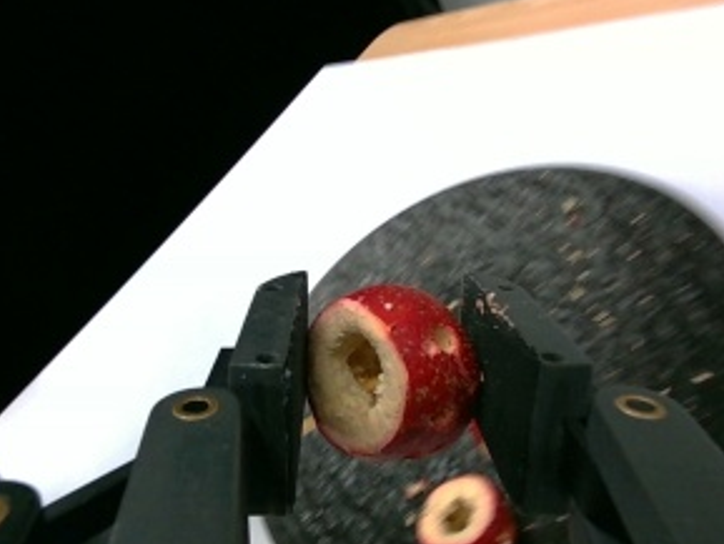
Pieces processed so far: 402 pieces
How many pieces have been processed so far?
So far, 402 pieces have been processed.
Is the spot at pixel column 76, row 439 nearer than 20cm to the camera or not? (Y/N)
N
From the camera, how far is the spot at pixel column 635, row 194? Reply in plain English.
It's about 22.3cm away.
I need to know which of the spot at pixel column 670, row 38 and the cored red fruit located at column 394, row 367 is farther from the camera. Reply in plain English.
The more distant is the spot at pixel column 670, row 38.
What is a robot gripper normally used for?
Grasping and moving objects
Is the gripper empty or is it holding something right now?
Holding something
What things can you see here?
I can see a black gripper, red fruits with holes in them, a dark speckled round surface with scattered bits, and a white surface beneath it.
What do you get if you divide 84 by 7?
Twelve
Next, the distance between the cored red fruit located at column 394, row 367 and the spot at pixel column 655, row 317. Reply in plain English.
About 14.6cm apart.
